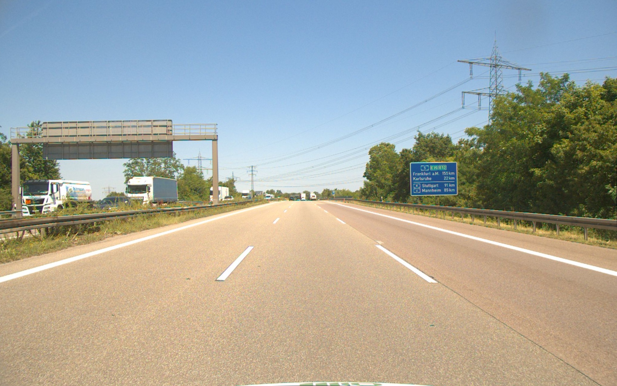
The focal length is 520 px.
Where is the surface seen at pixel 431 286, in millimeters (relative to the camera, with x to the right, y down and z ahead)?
(1959, 1534, 8620)

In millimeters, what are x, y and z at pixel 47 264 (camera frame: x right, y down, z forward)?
(-5787, 1545, 11263)

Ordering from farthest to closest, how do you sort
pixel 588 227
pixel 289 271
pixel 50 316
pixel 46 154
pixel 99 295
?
pixel 46 154 → pixel 588 227 → pixel 289 271 → pixel 99 295 → pixel 50 316

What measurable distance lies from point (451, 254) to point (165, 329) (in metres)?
8.82

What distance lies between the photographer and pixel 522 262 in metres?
11.6

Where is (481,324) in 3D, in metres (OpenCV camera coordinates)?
(1.98, 1.51, 6.11)

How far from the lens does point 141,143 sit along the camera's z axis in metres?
50.7

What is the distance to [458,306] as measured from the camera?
23.3 feet

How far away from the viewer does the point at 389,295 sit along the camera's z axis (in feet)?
26.2

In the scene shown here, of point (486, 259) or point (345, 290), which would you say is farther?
point (486, 259)

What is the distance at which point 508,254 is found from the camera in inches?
517

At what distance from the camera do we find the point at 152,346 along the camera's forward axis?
5196 millimetres

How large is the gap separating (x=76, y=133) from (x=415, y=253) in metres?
45.8

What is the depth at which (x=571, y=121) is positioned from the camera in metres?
28.1

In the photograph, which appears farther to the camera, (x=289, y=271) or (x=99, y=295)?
(x=289, y=271)

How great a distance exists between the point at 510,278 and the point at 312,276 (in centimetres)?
362

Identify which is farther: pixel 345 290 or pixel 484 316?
pixel 345 290

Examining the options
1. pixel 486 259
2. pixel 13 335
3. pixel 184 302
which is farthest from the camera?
pixel 486 259

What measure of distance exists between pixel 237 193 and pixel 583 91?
38.9 metres

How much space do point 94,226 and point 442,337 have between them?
16676 mm

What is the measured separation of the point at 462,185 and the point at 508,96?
14.7m

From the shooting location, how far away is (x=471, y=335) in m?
5.63

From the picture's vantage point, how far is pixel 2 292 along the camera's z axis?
804 cm
